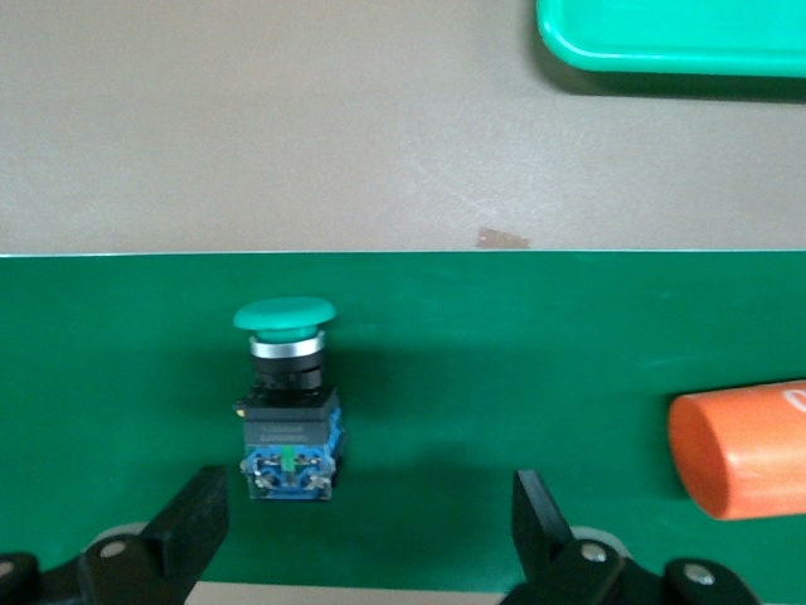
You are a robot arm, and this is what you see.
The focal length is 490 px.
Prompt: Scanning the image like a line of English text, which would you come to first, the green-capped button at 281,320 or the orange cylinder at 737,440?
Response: the green-capped button

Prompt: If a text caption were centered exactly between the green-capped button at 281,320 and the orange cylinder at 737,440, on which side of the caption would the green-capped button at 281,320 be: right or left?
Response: left

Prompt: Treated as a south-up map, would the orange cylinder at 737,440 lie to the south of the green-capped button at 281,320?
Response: no

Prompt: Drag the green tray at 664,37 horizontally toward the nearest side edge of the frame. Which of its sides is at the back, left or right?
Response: left

